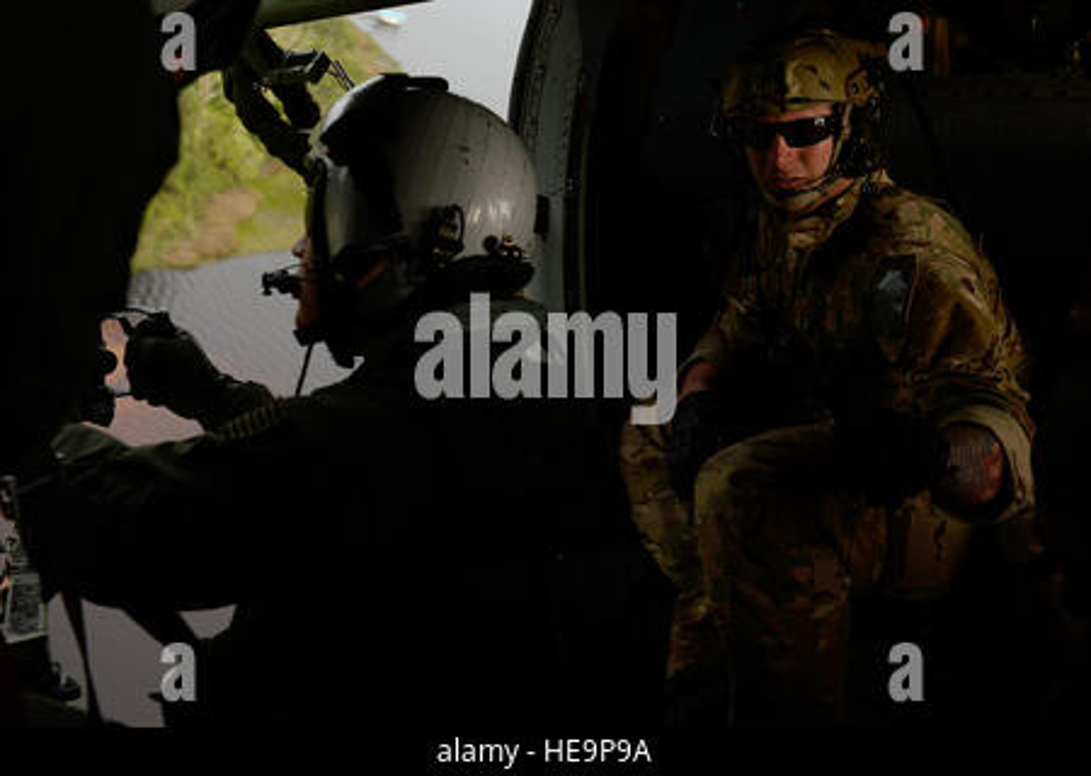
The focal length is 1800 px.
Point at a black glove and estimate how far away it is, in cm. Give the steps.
Location: (890, 454)
Edges: (840, 437), (944, 471)
Apparent span = √((944 - 840)² + (471 - 437)²) = 109 px
Real span ≈ 15.5 cm
Distance from the camera = focal length × real span / apparent span = 1800 × 15.5 / 109 = 256.0 cm
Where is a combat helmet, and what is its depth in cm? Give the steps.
Location: (808, 86)
Edges: (730, 66), (878, 115)
Apparent span = √((878 - 730)² + (115 - 66)²) = 156 px
Real span ≈ 24.7 cm
Distance from the camera = focal length × real span / apparent span = 1800 × 24.7 / 156 = 285.0 cm
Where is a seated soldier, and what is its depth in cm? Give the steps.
Location: (827, 403)
Edges: (789, 719), (866, 49)
Apparent span = √((866 - 789)² + (719 - 49)²) = 674 px
Real span ≈ 105.0 cm
Distance from the camera = focal length × real span / apparent span = 1800 × 105.0 / 674 = 280.4 cm
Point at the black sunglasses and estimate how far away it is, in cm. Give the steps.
Location: (786, 132)
Edges: (738, 134), (840, 127)
Apparent span = √((840 - 738)² + (134 - 127)²) = 102 px
Real span ≈ 16.2 cm
Distance from the camera = focal length × real span / apparent span = 1800 × 16.2 / 102 = 285.9 cm
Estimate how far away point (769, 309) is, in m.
3.033
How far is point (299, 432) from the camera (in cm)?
229.6
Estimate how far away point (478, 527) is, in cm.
241.6
